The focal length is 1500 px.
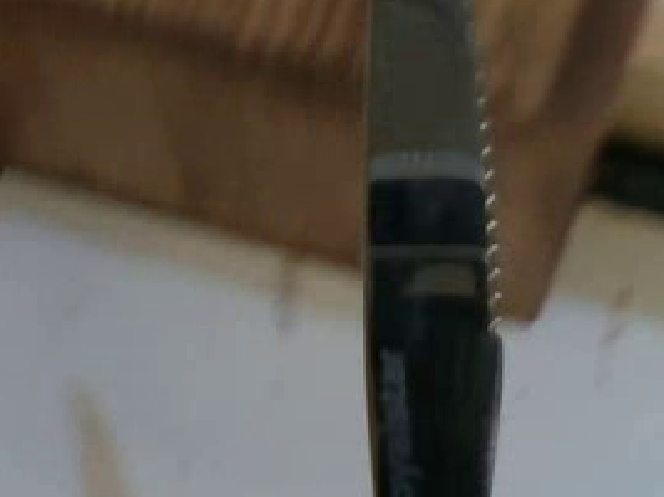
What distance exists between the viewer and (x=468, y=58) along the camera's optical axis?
0.547ft

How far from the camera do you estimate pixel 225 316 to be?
1.506ft

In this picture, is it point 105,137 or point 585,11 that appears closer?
point 585,11

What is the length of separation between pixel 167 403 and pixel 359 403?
0.057 m

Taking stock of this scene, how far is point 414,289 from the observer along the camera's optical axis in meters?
0.166

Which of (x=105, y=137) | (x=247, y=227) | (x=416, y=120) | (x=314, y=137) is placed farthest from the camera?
(x=247, y=227)

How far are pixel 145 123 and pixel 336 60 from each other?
0.264 feet

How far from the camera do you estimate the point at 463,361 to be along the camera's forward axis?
167 mm

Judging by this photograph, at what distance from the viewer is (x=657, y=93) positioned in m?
0.454

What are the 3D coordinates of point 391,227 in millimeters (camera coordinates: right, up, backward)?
(6, 2, -166)

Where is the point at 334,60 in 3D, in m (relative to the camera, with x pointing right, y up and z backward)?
(0.000, 0.042, -0.341)

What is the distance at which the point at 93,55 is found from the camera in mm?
375

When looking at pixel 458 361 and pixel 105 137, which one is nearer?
pixel 458 361

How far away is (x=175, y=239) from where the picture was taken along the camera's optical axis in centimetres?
46.8

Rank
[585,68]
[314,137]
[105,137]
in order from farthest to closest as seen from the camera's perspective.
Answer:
1. [105,137]
2. [314,137]
3. [585,68]

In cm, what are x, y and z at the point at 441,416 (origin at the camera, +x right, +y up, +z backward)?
(1.2, -1.9, -16.8)

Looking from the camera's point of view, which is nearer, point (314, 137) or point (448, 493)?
point (448, 493)

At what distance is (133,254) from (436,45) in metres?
0.310

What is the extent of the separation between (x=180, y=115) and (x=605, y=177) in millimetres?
139

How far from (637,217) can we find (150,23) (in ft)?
0.595

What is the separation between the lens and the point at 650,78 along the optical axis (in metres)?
0.454

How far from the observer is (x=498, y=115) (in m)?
0.332
